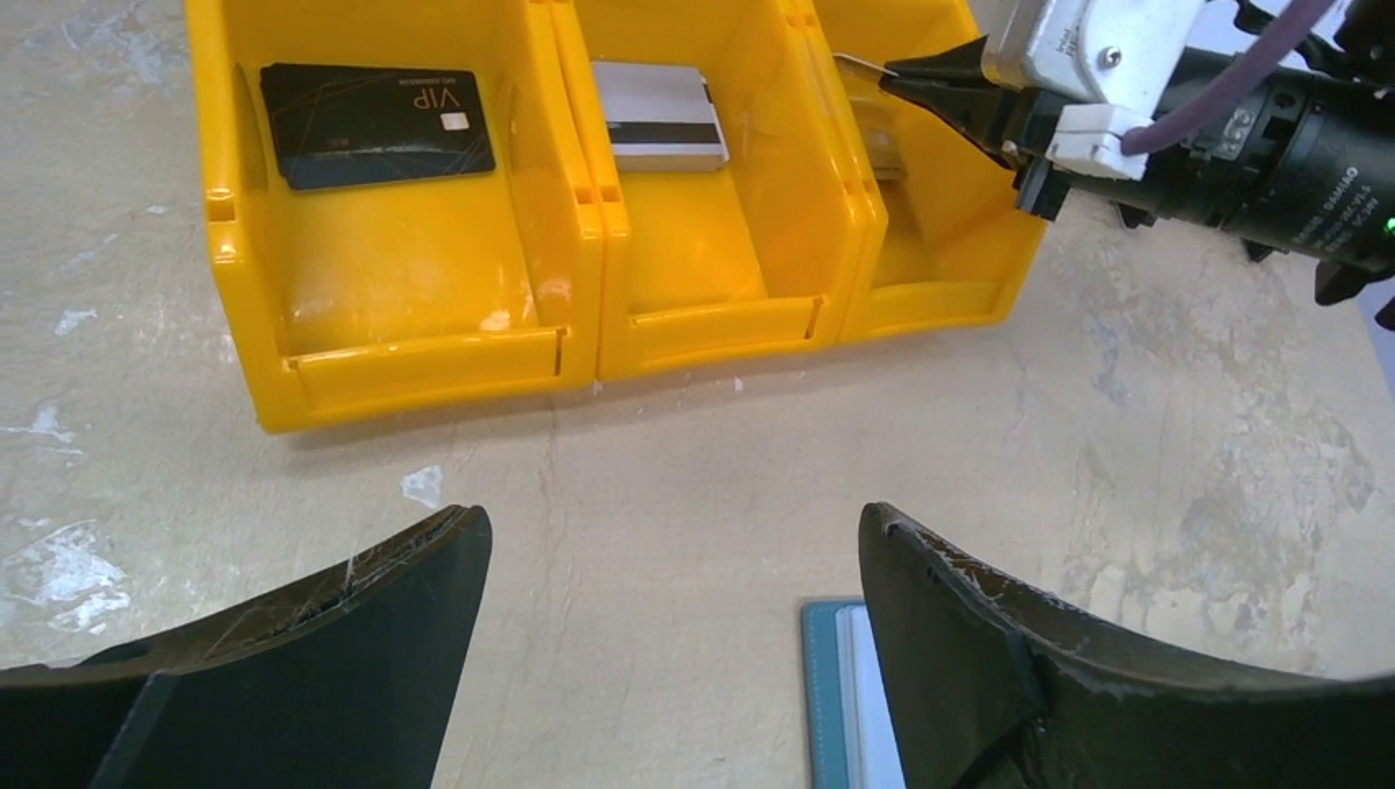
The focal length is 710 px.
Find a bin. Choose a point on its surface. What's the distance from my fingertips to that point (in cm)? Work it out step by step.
Where the fingertips would meet: at (670, 520), depth: about 14.8 cm
Bin: at (408, 288), depth: about 29.6 cm
Ahead = object depth - fingertip depth = 29.6 - 14.8 = 14.8 cm
Right of the fingertips: about -11.8 cm
Down from the fingertips: about -7.2 cm
Distance = sqrt(ahead^2 + right^2 + down^2) = sqrt(14.8^2 + (-11.8)^2 + (-7.2)^2) = 20.3 cm
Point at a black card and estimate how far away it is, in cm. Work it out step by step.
Position in the image: (370, 124)
Opposite edges: (272, 128), (482, 111)
Span in the image = sqrt((482 - 272)^2 + (128 - 111)^2) = 211 px
Real span: about 8.7 cm
Depth = focal length * real span / span in the image = 710 * 8.7 / 211 = 29.3 cm
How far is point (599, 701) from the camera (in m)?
0.28
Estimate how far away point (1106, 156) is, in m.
0.18
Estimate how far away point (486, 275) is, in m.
0.31
